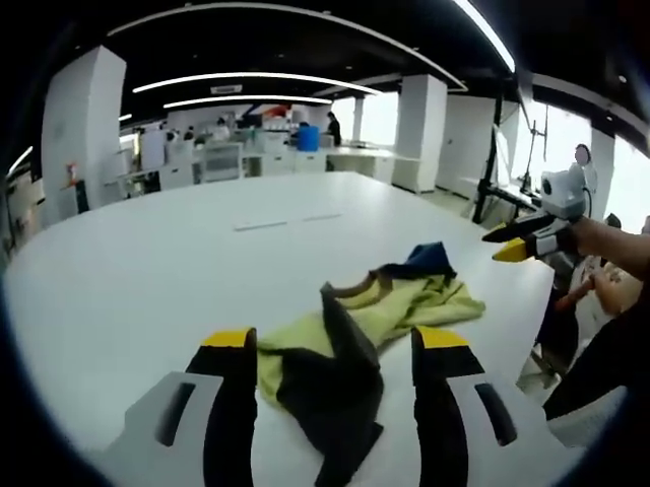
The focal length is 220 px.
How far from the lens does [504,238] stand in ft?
0.819

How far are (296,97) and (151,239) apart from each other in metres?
6.687

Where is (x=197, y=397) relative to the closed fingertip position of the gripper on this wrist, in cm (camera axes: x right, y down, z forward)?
(-4.3, 0.3, -7.8)

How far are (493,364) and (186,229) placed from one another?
69.7 centimetres

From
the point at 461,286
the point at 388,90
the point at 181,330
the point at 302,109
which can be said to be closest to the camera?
the point at 181,330

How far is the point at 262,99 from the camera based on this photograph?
519.3cm

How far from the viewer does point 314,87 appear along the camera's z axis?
5.243 m

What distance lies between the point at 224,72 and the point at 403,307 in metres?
5.293

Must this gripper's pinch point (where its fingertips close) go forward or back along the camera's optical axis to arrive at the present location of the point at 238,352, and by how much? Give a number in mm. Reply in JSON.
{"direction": "back", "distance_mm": 48}

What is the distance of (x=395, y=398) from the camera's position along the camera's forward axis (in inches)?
6.83

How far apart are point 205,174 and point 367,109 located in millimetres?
5127

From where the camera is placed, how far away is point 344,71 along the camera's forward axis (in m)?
3.866

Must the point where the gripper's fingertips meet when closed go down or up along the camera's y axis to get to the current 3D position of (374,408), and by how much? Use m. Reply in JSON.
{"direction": "down", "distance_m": 0.111}

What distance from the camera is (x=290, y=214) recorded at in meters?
0.597

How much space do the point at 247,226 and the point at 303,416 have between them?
0.455 m

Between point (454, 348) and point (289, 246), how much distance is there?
39.5cm

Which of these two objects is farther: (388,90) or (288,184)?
(388,90)

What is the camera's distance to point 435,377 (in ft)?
0.202

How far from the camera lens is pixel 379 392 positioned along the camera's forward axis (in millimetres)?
175

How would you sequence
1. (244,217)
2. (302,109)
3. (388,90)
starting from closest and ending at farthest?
(244,217), (388,90), (302,109)

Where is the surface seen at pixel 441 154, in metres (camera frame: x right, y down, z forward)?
(2.579, -2.038, 4.436)

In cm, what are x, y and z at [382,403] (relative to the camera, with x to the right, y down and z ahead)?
(4.9, 16.7, 16.9)

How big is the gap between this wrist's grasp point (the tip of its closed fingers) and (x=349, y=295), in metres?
0.193

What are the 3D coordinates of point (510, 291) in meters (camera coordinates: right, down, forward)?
(0.365, 0.108, 0.325)

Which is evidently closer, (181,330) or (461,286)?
(181,330)

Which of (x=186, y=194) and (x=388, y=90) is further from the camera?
(x=388, y=90)

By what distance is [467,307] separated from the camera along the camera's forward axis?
0.927ft
